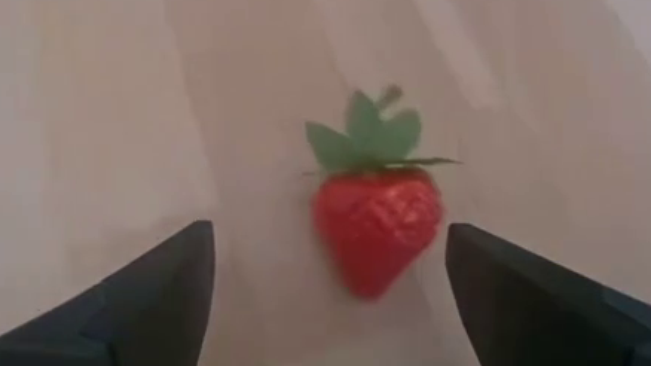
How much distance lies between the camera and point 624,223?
5.98 inches

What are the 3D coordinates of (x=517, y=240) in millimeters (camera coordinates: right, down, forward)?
(56, 17, 148)

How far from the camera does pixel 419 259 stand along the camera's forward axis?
145mm

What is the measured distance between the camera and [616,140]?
0.160 meters

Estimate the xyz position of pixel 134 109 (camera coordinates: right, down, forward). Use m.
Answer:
(-0.061, -0.024, 0.149)

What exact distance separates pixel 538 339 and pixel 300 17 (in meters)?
0.125

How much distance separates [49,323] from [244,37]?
121 mm

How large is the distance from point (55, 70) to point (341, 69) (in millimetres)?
94

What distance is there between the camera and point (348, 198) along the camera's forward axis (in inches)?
4.99

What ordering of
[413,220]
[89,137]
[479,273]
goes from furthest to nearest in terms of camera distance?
[89,137], [413,220], [479,273]

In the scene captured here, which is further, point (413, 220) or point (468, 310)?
point (413, 220)

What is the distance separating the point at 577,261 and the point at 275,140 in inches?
3.74

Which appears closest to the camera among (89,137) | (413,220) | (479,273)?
(479,273)

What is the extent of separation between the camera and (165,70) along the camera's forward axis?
154mm

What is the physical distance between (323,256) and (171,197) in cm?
4.9

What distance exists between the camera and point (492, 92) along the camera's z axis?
0.161 m

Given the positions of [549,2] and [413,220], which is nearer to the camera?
[413,220]

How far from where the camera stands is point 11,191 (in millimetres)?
138

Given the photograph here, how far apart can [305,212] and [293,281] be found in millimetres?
21

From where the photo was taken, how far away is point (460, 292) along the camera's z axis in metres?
0.102

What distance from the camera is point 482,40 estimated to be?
166mm

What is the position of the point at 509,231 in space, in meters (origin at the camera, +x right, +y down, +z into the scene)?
(0.053, 0.014, 0.149)

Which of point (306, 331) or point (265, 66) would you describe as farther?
point (265, 66)
